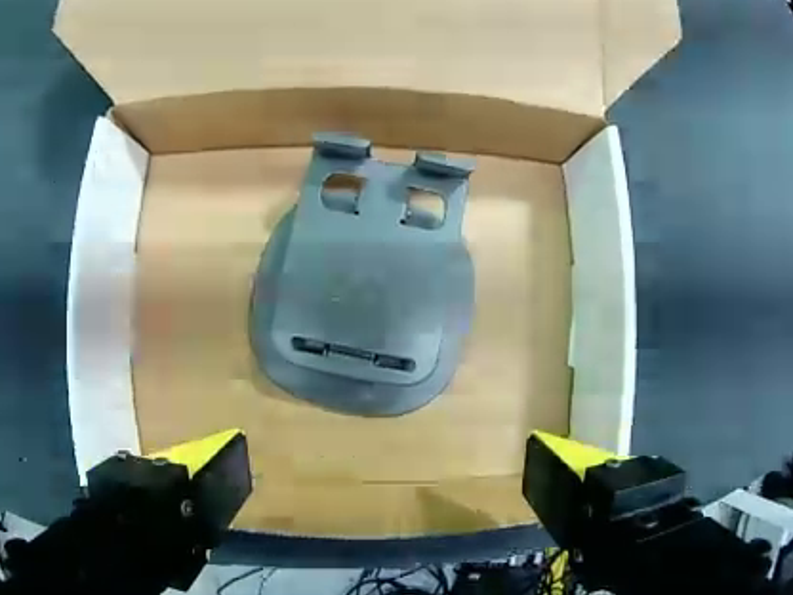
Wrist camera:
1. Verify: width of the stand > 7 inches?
no
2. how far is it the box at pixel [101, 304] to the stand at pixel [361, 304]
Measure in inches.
4.2
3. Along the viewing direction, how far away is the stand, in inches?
5.2
